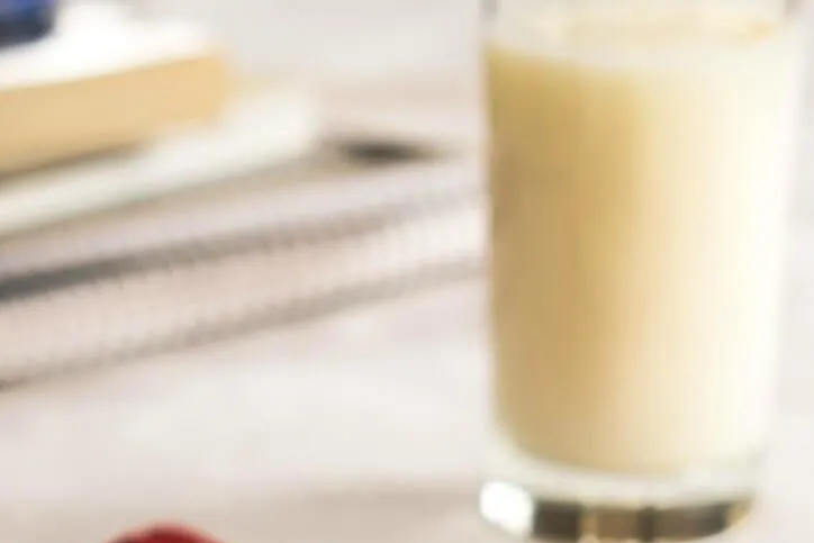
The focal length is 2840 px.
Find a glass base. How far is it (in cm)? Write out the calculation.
Position in the image: (612, 503)
Edge pixels: (479, 498), (751, 505)
Size in pixels = sqrt((751 - 479)**2 + (505 - 498)**2) = 272 px
True size ~ 6.9 cm
Distance = focal length * true size / size in pixels = 2840 * 6.9 / 272 = 72.0 cm
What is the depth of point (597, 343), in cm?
70.1
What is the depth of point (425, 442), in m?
0.82
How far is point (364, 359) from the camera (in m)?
0.89
